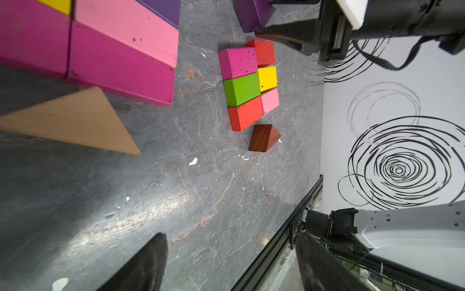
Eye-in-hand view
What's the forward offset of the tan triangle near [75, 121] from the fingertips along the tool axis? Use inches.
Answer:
0.5 inches.
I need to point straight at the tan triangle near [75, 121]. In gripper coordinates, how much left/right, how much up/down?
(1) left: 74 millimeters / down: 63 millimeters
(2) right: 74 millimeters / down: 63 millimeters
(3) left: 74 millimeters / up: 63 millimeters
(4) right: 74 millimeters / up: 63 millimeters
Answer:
3
